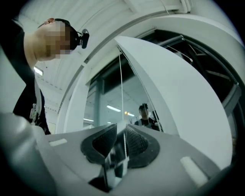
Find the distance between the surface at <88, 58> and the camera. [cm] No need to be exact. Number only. 114
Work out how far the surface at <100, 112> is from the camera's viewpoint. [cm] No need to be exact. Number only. 91
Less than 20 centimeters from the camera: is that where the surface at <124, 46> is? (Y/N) N
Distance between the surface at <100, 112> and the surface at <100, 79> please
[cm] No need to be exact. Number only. 84
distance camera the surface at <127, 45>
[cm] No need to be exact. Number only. 24
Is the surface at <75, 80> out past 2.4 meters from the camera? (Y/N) N
